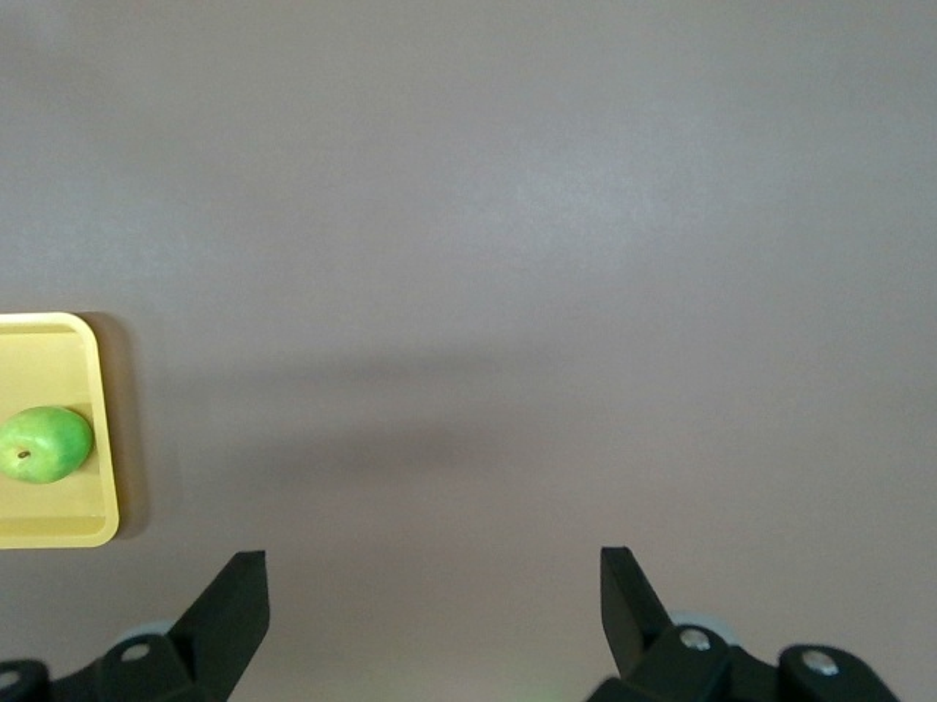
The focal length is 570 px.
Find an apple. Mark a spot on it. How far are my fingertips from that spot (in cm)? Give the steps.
Where the fingertips would meet: pixel (434, 559), depth ≈ 16.4 cm
Apple: pixel (47, 442), depth ≈ 57.2 cm
Forward = object depth - fingertip depth = 57.2 - 16.4 = 40.8 cm
Right of the fingertips ≈ -42.2 cm
Down from the fingertips ≈ 3.1 cm
Straight-line distance = √(forward² + right² + down²) = √(40.8² + (-42.2)² + 3.1²) = 58.8 cm
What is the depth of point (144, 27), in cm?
57.5
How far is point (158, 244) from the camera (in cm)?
60.7
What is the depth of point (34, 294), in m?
0.620
